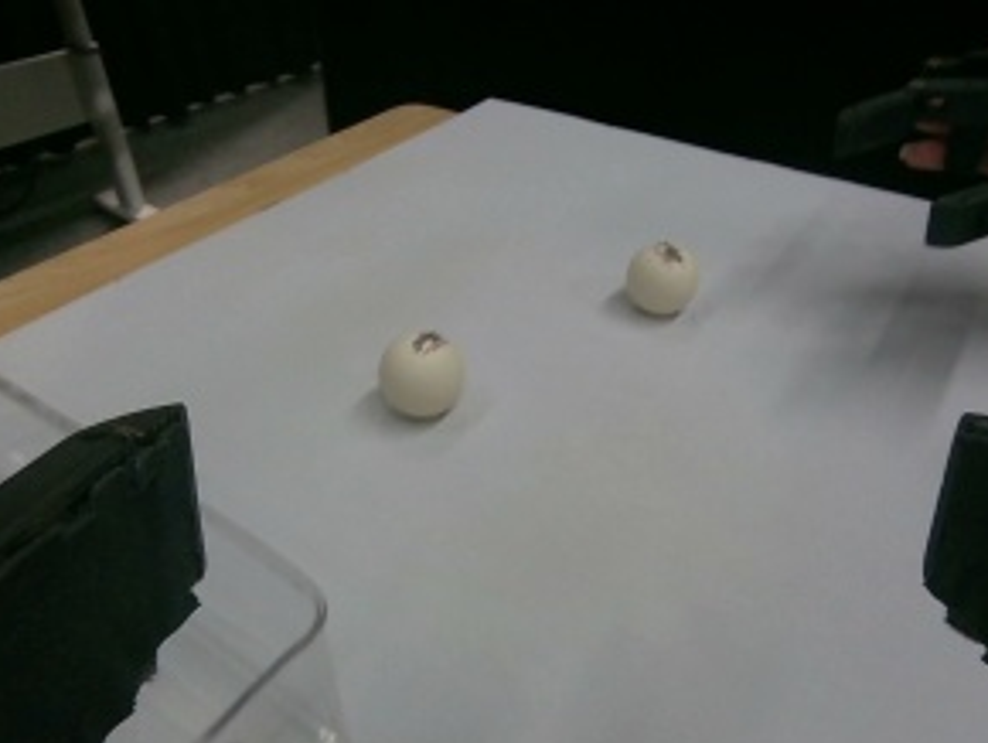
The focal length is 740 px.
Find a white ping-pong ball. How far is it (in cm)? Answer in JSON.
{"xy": [420, 366], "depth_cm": 33.3}
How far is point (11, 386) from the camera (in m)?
0.248
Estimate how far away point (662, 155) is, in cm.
60.4
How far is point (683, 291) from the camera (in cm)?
40.6
